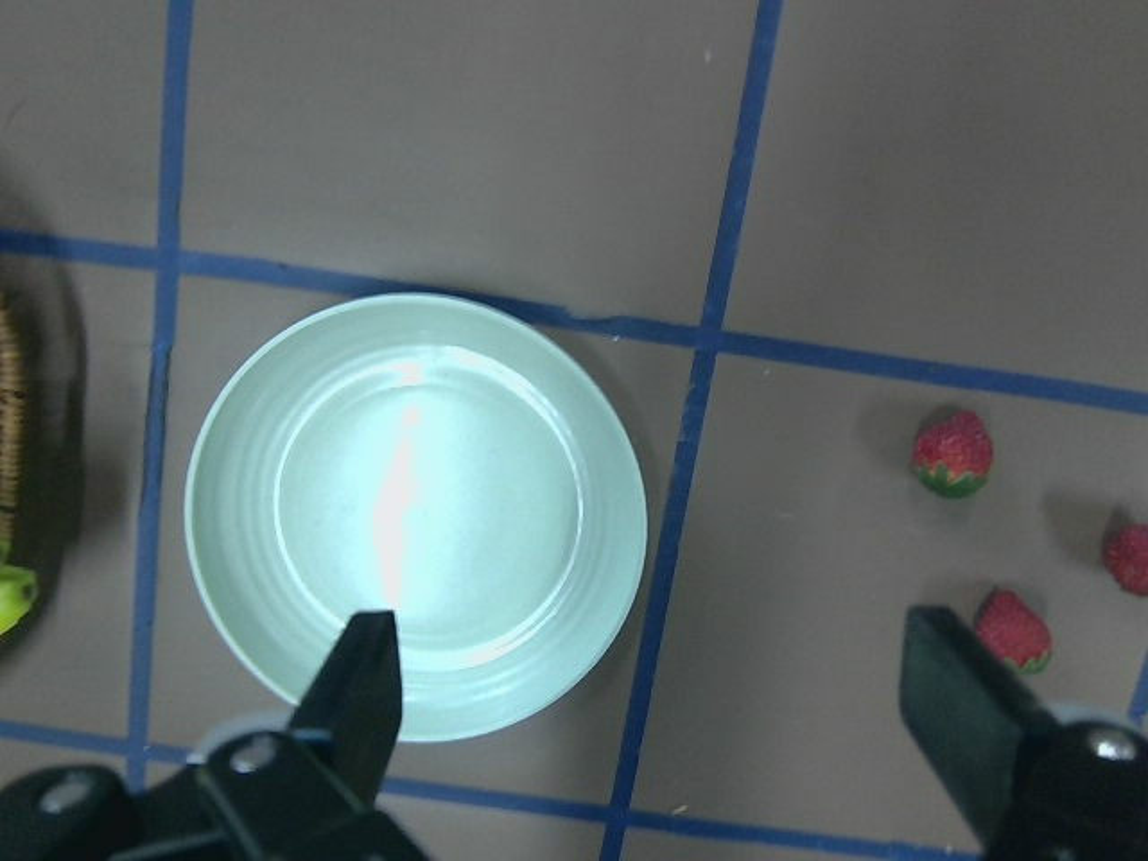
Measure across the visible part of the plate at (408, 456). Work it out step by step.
Real size ≈ 19.8 cm
Opposite edges: (197, 438), (635, 589)
Size in the image = sqrt((635 - 197)^2 + (589 - 438)^2) = 463 px
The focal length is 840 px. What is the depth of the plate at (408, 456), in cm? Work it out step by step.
Depth = focal length * real size / size in the image = 840 * 19.8 / 463 = 35.9 cm
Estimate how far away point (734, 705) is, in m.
0.405
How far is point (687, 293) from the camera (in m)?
0.366
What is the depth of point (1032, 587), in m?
0.392
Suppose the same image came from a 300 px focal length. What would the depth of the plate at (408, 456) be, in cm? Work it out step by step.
Depth = focal length * real size / size in the image = 300 * 19.8 / 463 = 12.8 cm
